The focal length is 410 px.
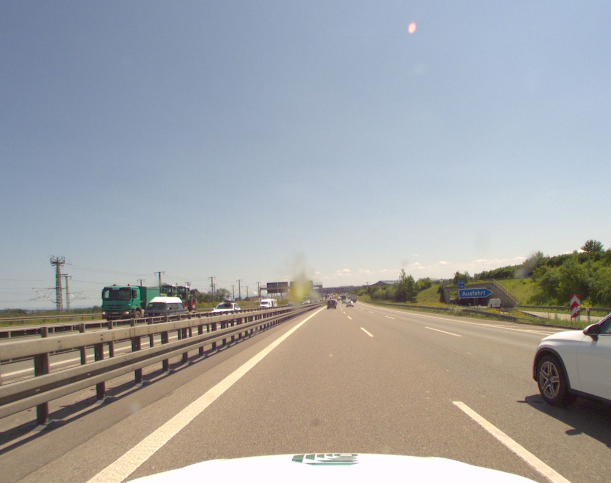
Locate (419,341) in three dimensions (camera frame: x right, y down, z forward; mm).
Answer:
(4207, 3623, 14360)

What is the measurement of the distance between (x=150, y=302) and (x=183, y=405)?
34286 mm

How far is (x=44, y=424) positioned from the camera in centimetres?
495

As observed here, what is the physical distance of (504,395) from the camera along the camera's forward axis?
5.86 meters

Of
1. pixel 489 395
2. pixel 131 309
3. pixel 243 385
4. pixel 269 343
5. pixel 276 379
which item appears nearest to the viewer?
pixel 489 395

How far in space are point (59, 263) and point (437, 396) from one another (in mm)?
84688

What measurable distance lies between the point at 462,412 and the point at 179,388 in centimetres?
475

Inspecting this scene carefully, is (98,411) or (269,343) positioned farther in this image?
(269,343)

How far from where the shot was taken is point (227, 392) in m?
6.61

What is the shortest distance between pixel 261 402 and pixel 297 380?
169 centimetres

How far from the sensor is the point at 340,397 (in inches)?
240

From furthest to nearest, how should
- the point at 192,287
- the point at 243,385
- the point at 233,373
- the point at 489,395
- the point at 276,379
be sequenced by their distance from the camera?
the point at 192,287 → the point at 233,373 → the point at 276,379 → the point at 243,385 → the point at 489,395

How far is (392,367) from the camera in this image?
8867mm

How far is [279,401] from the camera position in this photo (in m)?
5.94

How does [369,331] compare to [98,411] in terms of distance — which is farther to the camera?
[369,331]

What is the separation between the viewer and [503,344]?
12892mm

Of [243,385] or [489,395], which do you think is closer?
[489,395]

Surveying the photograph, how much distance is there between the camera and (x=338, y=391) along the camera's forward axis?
6601mm

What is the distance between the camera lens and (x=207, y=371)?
8.78m

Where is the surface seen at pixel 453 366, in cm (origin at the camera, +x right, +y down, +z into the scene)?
(339, 281, 884)

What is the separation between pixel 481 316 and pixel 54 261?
74215 millimetres

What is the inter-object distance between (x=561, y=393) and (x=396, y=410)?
284 cm

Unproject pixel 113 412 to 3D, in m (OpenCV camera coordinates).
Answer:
(-2.69, 2.37, 5.50)
